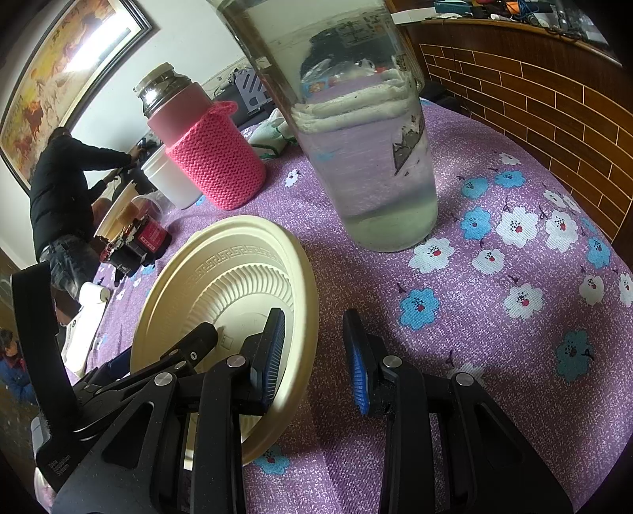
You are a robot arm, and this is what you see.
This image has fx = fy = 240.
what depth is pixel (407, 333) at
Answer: Roughly 4.3 inches.
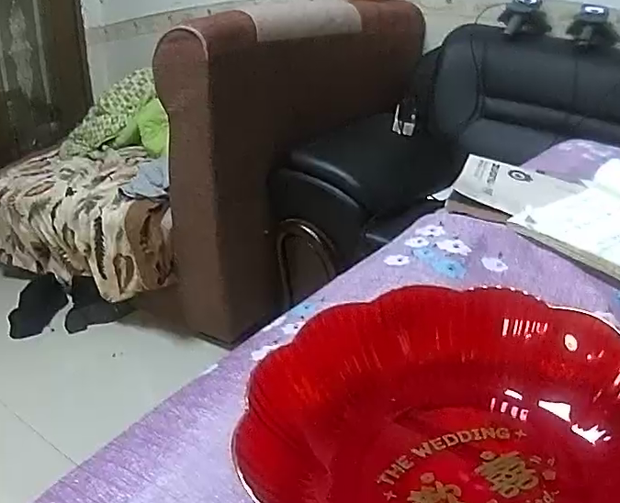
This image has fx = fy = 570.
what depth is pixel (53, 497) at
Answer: Roughly 9.4 inches.
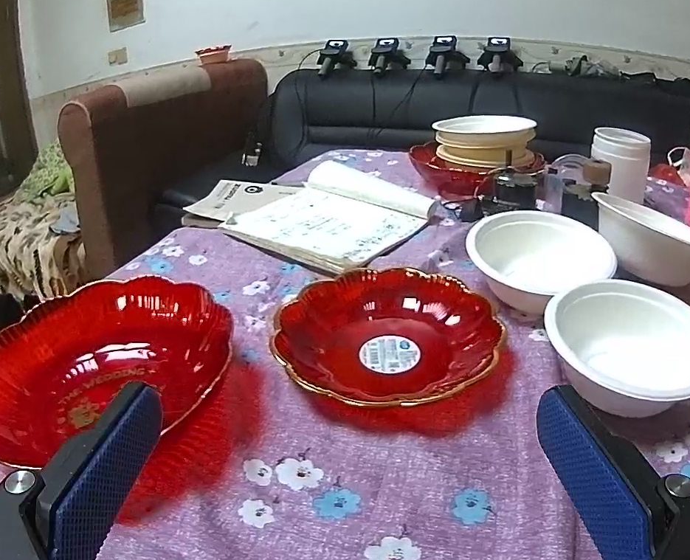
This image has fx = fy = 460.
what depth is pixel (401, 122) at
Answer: Roughly 60.4 inches.
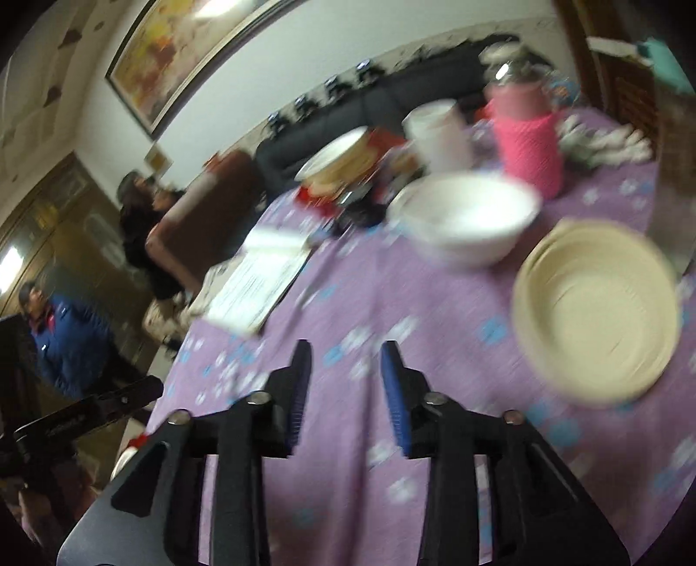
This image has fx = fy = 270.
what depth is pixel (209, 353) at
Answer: Roughly 15.7 inches.
